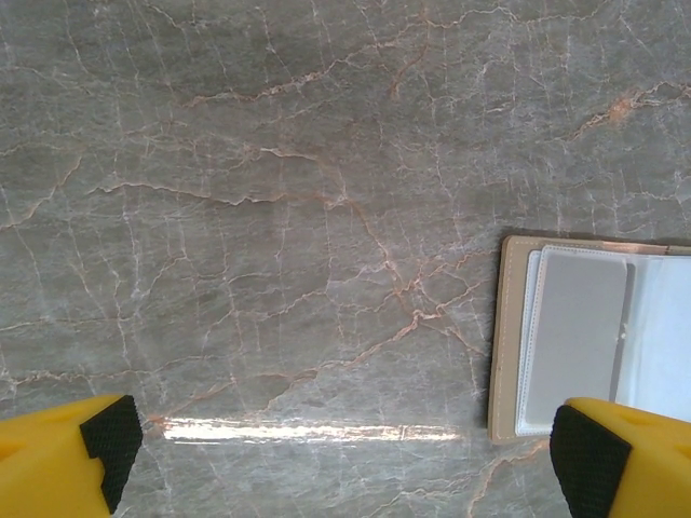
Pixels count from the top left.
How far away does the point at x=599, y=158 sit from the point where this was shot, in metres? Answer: Estimated at 0.218 m.
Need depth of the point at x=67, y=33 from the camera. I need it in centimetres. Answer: About 15.9 cm.
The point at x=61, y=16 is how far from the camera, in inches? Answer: Close to 6.2 in.
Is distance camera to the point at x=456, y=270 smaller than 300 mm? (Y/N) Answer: Y
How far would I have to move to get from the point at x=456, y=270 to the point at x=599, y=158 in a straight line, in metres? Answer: About 0.098 m, straight-line.
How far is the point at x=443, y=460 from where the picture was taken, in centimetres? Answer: Roughly 21.4 cm from the viewpoint.
